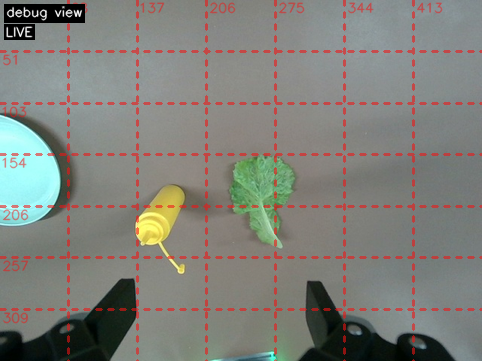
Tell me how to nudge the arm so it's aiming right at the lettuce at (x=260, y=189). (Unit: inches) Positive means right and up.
+1.8, +0.2
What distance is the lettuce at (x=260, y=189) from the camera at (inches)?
20.2
